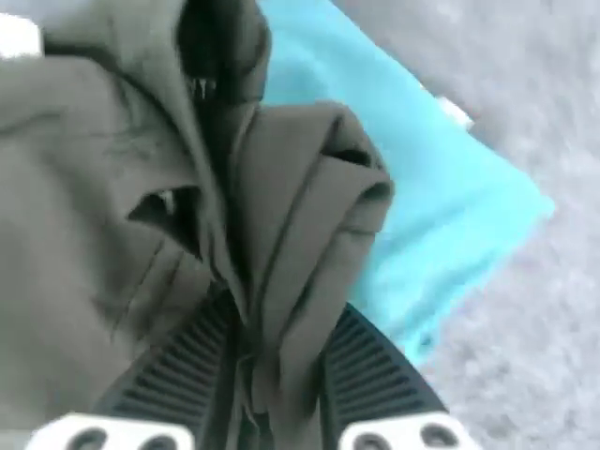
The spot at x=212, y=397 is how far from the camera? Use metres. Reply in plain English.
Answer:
The camera is separated from the spot at x=212, y=397 by 0.087 metres.
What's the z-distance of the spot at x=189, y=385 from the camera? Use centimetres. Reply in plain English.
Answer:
The spot at x=189, y=385 is at a depth of 8.8 centimetres.
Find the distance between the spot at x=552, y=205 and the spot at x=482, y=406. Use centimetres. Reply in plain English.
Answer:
The spot at x=552, y=205 and the spot at x=482, y=406 sit about 10.6 centimetres from each other.
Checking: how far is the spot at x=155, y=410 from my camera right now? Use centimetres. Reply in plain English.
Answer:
The distance from the camera to the spot at x=155, y=410 is 8.1 centimetres.
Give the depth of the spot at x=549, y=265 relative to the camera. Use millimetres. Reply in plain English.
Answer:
Relative to the camera, the spot at x=549, y=265 sits at a depth of 214 millimetres.
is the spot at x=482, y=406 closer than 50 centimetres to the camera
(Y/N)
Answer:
Y.
